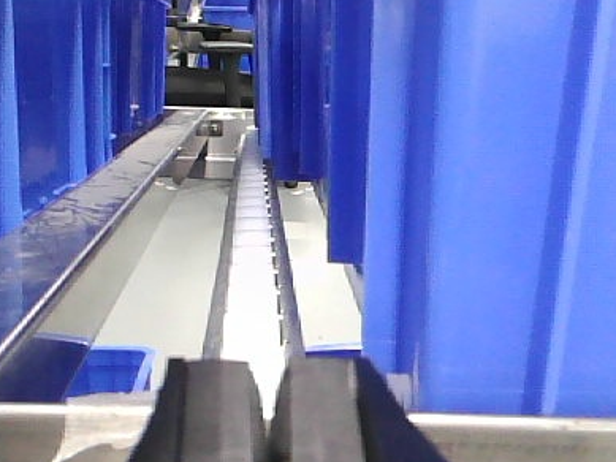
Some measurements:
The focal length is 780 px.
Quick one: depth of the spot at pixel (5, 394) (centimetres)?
Around 20.3 cm

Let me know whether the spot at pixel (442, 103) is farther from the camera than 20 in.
Nope

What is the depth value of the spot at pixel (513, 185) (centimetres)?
Around 17.7 cm

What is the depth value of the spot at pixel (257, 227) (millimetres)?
Around 459 mm

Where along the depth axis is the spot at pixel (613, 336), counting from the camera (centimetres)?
Around 20.3 cm

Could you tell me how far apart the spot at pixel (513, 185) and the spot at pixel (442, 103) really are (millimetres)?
Around 24 mm

